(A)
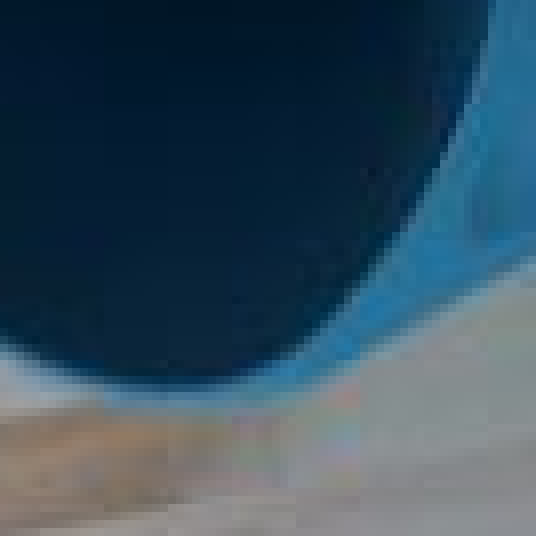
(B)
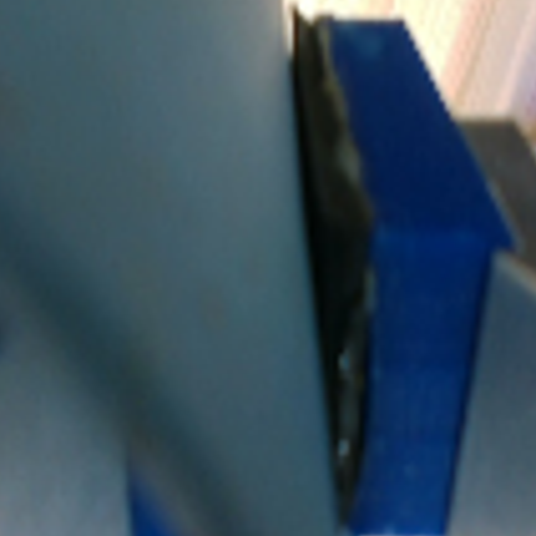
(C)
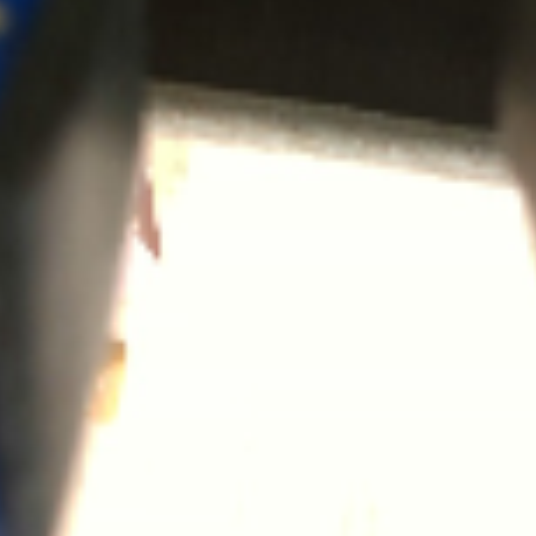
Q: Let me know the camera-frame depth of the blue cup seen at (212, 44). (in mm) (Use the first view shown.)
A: 155
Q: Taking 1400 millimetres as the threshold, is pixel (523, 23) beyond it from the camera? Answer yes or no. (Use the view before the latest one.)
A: No.
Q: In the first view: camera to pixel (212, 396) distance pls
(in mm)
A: 114
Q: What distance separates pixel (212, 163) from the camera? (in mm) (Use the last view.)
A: 680
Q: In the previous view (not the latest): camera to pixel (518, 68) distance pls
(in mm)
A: 654
